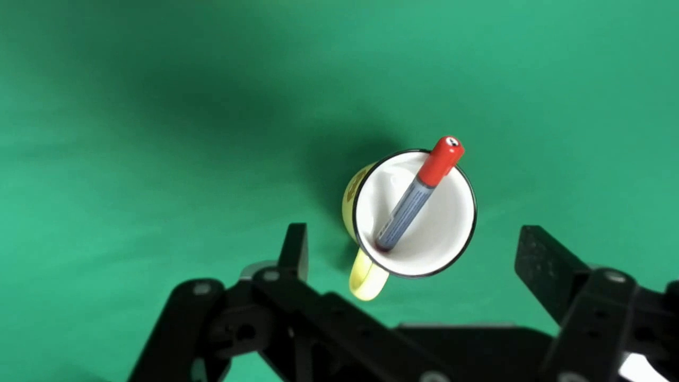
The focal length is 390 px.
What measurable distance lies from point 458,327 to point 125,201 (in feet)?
1.05

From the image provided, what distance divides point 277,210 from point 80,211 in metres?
0.16

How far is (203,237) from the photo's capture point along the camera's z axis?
346 millimetres

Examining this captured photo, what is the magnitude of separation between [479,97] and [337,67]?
0.14 metres

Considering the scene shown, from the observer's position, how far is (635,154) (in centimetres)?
41.6

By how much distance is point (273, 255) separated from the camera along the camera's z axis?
0.36 meters

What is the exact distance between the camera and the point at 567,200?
1.326ft

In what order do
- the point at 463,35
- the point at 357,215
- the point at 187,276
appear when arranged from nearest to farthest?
the point at 357,215 < the point at 187,276 < the point at 463,35

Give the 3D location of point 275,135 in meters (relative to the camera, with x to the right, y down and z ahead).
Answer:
(-0.060, -0.052, 0.351)

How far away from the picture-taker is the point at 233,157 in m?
0.35

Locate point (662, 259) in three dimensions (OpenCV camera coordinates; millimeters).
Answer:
(352, 73, 427)

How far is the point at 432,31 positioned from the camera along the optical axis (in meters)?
0.37

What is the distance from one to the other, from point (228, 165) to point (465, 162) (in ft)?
0.74

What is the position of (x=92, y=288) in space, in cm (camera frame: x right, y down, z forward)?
(-21.3, 8.2, 33.2)

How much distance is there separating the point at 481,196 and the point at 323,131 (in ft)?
0.56

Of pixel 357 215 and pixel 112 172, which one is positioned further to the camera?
pixel 112 172

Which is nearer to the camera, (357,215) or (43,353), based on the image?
(357,215)

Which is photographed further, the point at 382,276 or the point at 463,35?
the point at 463,35

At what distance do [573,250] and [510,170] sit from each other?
112 mm

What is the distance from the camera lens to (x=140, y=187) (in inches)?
13.19

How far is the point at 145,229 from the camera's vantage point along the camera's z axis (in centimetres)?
33.7

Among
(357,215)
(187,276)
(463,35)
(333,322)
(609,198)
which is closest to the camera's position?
(333,322)

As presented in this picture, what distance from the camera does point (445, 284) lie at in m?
0.39
